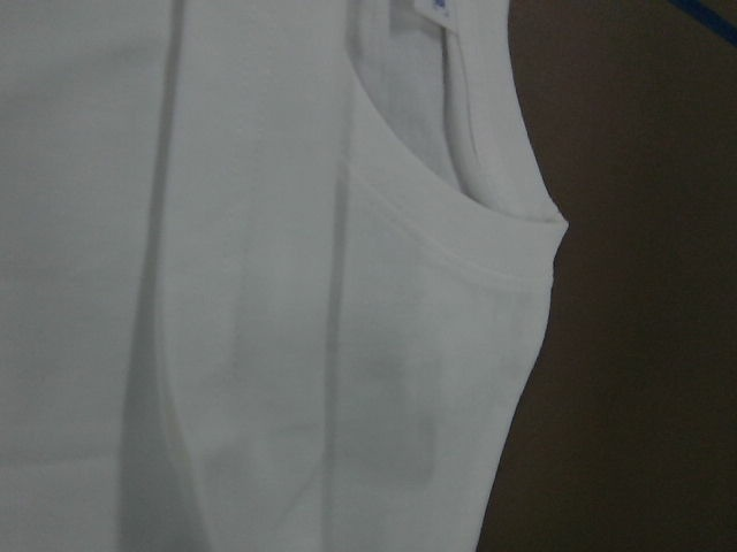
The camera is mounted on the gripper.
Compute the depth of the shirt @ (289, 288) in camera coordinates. 15.9 cm
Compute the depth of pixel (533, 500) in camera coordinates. 20.7 cm
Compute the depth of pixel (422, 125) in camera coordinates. 17.9 cm
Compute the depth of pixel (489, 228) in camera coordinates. 19.2 cm
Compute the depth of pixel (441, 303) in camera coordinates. 18.1 cm
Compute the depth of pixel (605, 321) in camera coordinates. 22.8 cm
